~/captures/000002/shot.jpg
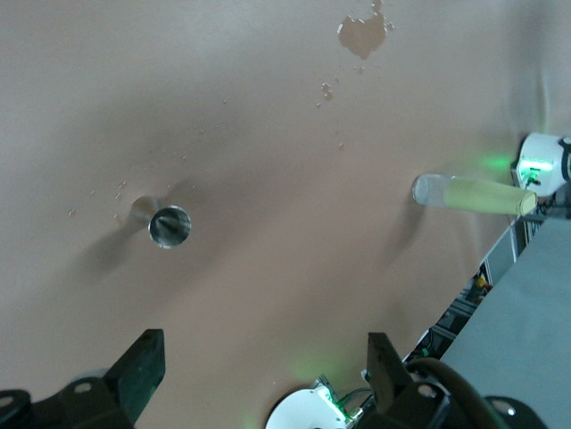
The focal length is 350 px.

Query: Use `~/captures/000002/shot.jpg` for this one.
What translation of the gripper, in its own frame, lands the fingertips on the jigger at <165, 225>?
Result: About 0.126 m to the left, 0.035 m up and 0.223 m forward.
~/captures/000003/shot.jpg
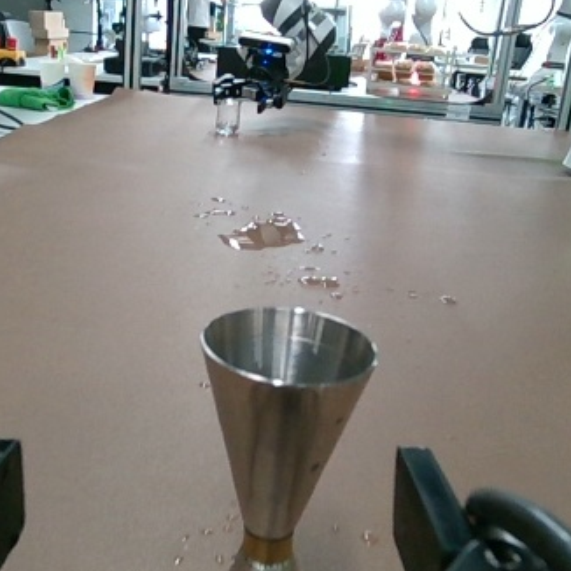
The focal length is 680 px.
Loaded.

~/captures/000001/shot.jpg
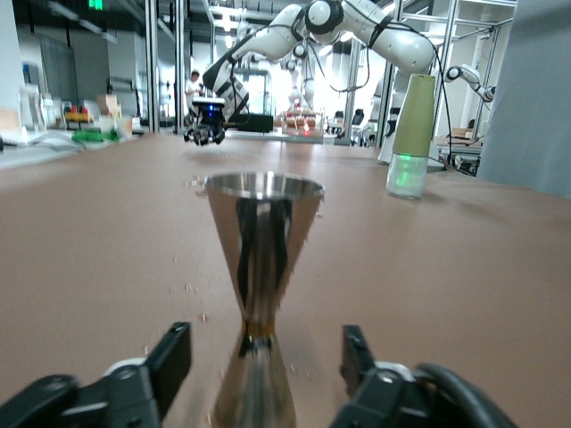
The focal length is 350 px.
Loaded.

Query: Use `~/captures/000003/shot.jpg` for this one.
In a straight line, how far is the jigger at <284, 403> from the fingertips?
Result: Distance is 0.027 m.
